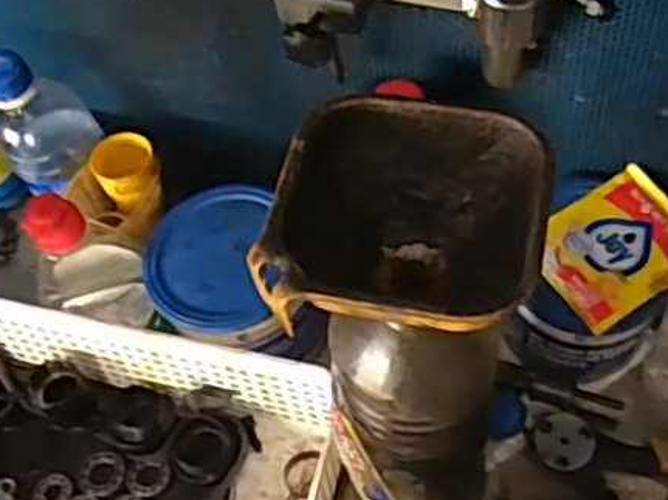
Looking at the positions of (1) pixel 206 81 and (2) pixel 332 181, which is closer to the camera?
(2) pixel 332 181

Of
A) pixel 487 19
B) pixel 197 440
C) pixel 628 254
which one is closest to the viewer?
pixel 487 19

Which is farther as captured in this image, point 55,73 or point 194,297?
point 55,73

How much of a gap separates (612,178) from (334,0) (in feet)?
0.74

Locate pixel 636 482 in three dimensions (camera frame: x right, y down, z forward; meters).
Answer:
(0.191, 0.147, 0.573)

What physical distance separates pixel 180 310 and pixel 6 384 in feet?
0.50

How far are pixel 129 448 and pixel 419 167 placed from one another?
13.28 inches

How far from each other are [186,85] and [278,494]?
0.27m

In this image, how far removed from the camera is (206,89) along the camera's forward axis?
62.1 centimetres

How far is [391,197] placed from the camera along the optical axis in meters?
0.36

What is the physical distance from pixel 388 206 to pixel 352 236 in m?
0.02

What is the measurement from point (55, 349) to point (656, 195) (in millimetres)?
397

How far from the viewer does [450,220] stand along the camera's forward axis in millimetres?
362

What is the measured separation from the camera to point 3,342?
63.6 centimetres

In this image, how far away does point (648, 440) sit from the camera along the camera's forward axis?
1.906 ft

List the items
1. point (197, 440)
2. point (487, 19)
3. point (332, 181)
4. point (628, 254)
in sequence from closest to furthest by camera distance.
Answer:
point (332, 181) < point (487, 19) < point (628, 254) < point (197, 440)

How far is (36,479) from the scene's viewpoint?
1.995 feet

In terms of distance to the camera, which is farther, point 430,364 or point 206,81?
point 206,81

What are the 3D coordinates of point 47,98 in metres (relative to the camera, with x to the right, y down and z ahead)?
(-0.189, -0.100, 0.643)

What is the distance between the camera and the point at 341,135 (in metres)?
0.35

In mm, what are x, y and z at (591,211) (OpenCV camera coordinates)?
(159, -24, 567)

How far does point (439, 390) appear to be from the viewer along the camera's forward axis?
1.283 ft

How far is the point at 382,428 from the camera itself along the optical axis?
0.43 metres
